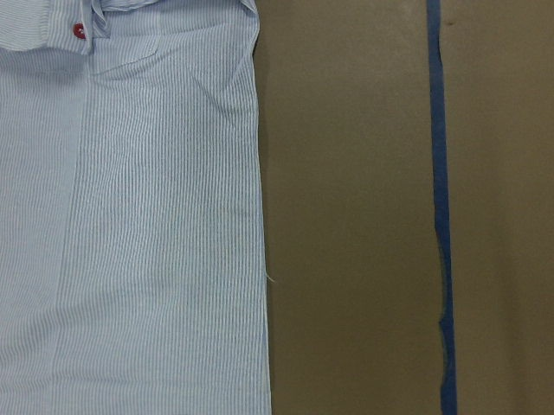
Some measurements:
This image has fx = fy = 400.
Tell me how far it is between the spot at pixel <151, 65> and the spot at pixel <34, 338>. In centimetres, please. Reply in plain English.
The distance of the spot at pixel <151, 65> from the spot at pixel <34, 338> is about 23.1 cm.
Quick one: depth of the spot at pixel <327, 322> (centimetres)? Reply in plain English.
From where the picture was taken, the spot at pixel <327, 322> is about 27.6 cm away.
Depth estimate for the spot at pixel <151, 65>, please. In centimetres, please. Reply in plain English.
In camera coordinates, the spot at pixel <151, 65> has a depth of 32.7 cm.
